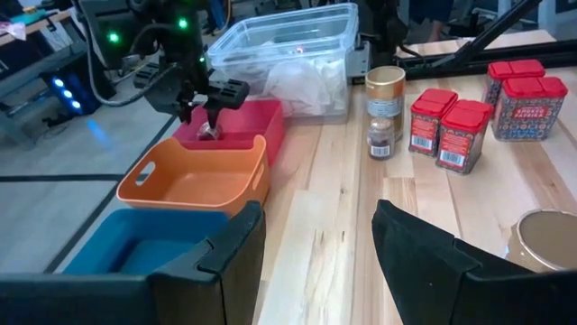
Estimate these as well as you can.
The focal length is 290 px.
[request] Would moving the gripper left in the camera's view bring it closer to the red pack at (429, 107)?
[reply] No
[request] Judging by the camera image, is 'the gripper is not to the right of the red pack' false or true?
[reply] True
